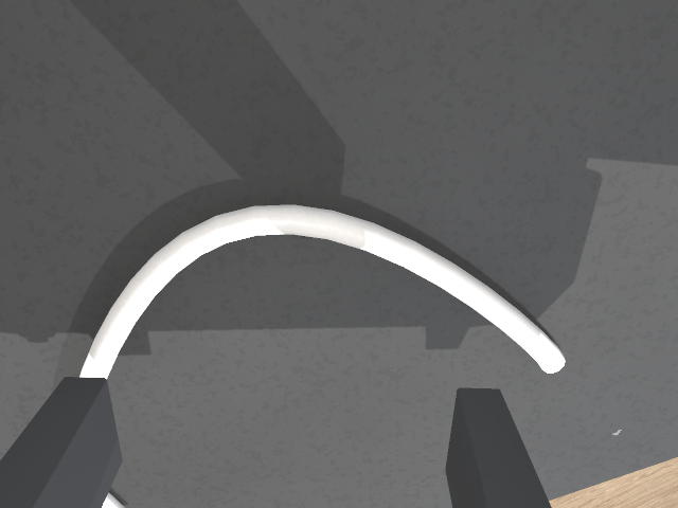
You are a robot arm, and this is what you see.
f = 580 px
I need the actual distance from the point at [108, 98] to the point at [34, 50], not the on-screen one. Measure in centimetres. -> approx. 1.4 centimetres
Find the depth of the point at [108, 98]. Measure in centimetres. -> approx. 11.0 centimetres
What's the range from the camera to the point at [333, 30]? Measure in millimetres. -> approx. 106 millimetres
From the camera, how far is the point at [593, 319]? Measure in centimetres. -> approx. 14.3 centimetres
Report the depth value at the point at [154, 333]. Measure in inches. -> approx. 5.4 inches
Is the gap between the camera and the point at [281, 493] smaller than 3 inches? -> no
